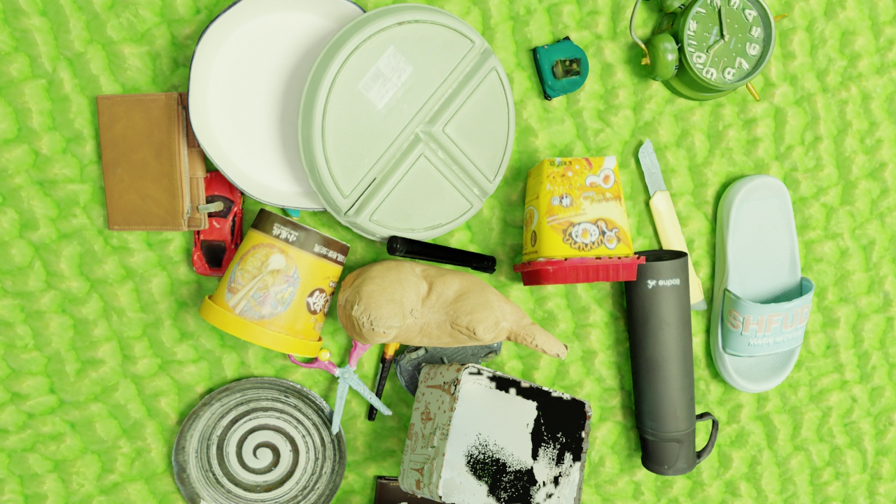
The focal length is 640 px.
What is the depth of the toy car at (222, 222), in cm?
64.0
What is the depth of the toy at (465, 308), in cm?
62.5
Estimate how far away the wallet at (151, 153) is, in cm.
60.9
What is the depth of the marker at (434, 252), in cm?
65.0
